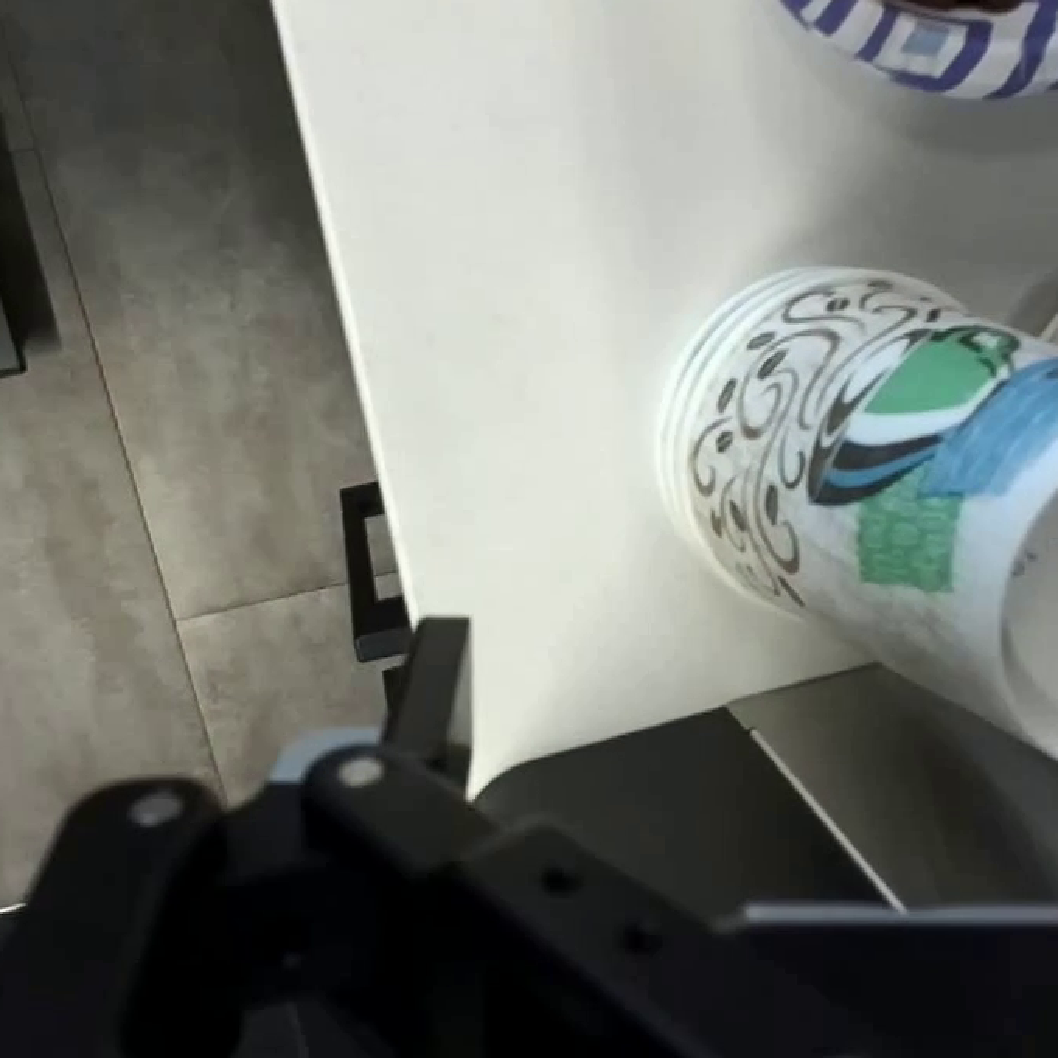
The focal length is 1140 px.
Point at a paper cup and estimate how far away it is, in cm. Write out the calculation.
Position in the image: (946, 488)
Endpoints: (920, 682), (1057, 350)
Size in the image = √((1057 - 920)² + (682 - 350)²) = 359 px
Real size ≈ 6.3 cm
Depth = focal length × real size / size in the image = 1140 × 6.3 / 359 = 20.0 cm
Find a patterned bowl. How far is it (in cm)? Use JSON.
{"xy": [967, 53], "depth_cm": 24.7}
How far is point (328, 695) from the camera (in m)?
1.25
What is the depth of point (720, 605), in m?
0.32
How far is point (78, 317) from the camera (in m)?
1.07
